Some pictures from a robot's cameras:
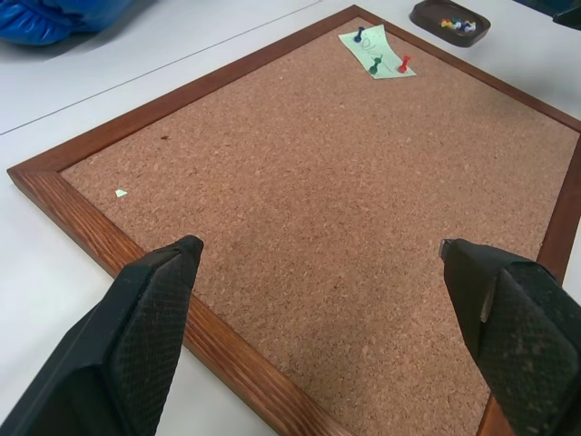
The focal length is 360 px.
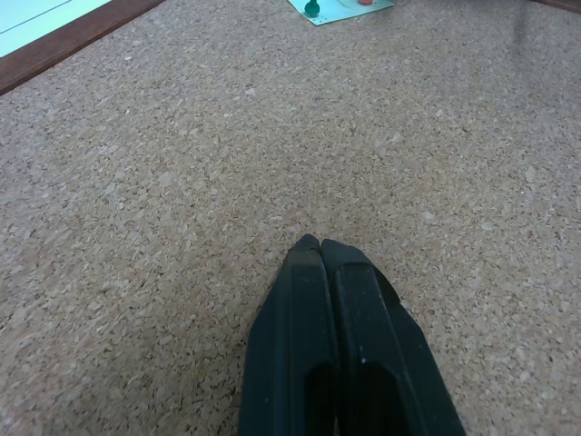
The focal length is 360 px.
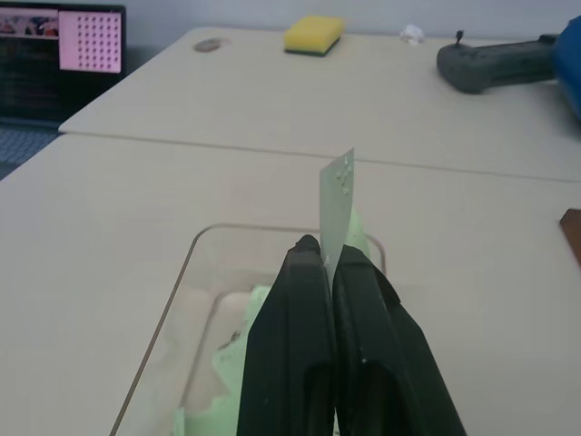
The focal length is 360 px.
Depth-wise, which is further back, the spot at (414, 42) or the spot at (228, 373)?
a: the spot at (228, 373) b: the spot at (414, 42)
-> b
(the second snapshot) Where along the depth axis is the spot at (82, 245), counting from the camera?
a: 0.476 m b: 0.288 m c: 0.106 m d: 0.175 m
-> c
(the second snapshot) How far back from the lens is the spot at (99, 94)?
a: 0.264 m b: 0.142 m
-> b
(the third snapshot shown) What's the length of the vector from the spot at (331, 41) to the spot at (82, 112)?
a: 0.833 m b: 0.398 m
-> b
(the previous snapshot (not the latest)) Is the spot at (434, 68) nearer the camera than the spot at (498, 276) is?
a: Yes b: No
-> b
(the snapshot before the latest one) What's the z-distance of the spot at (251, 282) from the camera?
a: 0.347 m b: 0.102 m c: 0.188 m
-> b
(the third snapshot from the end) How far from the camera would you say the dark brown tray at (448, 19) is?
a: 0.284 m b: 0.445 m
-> b
